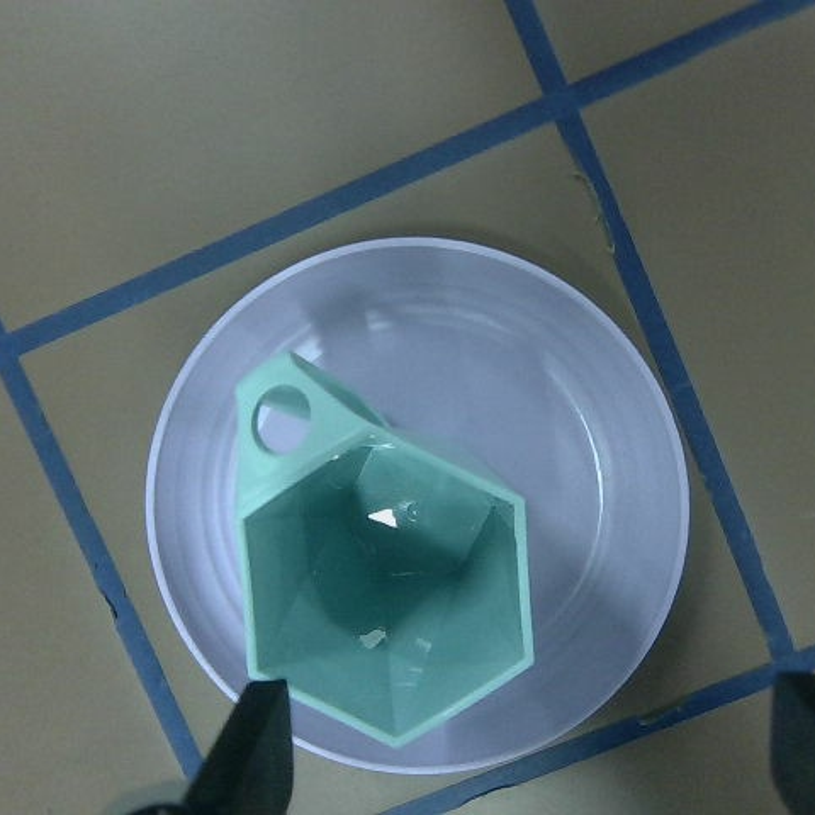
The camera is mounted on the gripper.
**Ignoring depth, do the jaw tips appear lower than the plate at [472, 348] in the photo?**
Yes.

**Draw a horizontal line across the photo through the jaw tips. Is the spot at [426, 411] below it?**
No.

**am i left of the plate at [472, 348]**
no

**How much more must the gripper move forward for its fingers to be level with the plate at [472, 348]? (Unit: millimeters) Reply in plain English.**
The forward offset of the plate at [472, 348] from the gripper's fingertips along the gripper's axis is 153 millimeters.

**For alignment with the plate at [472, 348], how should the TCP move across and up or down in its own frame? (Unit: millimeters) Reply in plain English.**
In the tool frame, pointing the fingers straight at the plate at [472, 348] calls for a shift of 10 millimeters to the left and 65 millimeters up.

